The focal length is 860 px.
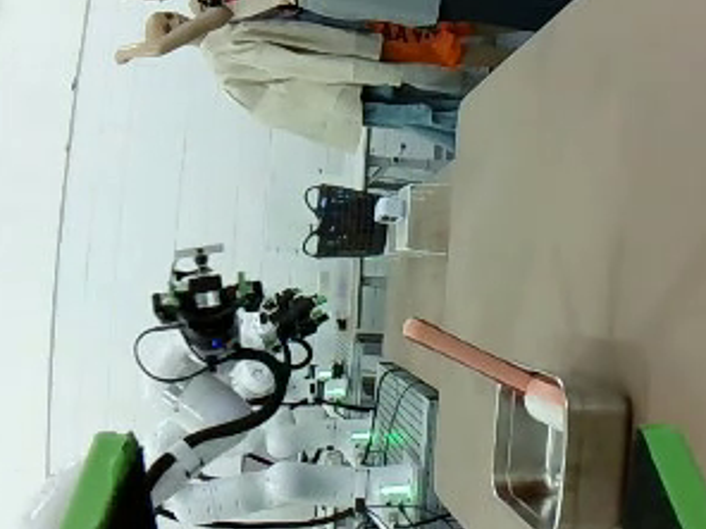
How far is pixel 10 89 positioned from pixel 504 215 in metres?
3.601

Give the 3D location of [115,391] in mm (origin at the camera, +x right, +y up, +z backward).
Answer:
(-1119, -604, -3942)

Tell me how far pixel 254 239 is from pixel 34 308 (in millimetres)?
1108

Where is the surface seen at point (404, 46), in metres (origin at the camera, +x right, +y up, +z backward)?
(0.195, 0.847, -3.278)

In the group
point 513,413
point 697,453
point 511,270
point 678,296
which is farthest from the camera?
point 511,270

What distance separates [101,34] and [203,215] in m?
1.055

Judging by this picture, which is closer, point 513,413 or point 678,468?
point 678,468

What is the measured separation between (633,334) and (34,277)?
372.8 cm

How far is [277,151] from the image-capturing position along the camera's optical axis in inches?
162.92

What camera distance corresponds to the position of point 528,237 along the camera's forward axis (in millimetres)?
904

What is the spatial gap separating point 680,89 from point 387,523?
6.072ft

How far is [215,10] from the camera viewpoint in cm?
316.4

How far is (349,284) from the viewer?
4.145m

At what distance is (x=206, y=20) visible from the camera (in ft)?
10.421

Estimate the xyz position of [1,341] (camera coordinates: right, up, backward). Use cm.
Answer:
(-167.9, -37.9, -388.4)

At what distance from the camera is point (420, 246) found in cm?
237.4

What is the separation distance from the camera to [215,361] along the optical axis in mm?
1241

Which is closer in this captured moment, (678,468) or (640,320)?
(678,468)

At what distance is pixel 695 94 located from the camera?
0.547 meters

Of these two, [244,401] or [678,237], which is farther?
[244,401]

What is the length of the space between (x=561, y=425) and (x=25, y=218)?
3.741 metres

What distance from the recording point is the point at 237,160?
13.479 ft

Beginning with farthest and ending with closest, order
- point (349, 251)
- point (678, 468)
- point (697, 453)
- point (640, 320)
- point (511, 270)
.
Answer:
point (349, 251), point (511, 270), point (640, 320), point (697, 453), point (678, 468)
